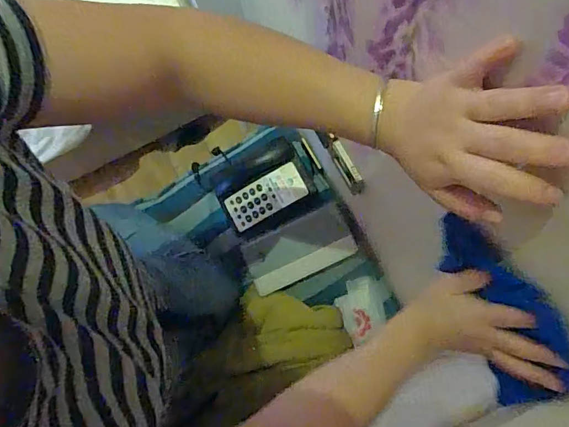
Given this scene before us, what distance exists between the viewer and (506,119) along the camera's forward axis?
259 millimetres

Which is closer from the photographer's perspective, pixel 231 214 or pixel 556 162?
pixel 556 162

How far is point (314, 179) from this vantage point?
98.2 centimetres

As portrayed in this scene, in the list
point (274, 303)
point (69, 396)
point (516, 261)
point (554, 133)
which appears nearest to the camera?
point (554, 133)

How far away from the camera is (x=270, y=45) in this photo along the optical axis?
364 mm

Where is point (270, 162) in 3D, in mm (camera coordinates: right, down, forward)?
(-31, -115, 988)

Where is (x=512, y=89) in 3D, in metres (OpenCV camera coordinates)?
(0.135, -0.073, 0.252)

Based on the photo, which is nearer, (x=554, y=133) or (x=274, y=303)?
(x=554, y=133)

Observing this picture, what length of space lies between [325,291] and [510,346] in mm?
574

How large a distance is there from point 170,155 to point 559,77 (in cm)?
137.1

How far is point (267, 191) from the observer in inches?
38.69

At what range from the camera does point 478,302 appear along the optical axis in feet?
1.39

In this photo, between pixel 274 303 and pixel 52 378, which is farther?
pixel 274 303

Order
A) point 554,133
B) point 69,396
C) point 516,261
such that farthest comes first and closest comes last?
point 516,261 > point 69,396 > point 554,133

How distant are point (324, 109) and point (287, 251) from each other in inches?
24.28

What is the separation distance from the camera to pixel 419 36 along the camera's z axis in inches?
13.33

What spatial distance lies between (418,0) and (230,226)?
29.08 inches

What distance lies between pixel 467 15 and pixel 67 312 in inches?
12.24

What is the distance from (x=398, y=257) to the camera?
0.94 m

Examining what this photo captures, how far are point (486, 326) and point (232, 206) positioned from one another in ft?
2.20

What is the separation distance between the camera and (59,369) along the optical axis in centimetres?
26.3

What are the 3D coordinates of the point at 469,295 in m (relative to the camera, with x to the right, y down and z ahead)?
(0.184, 0.082, 0.431)

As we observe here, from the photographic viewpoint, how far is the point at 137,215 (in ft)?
3.37
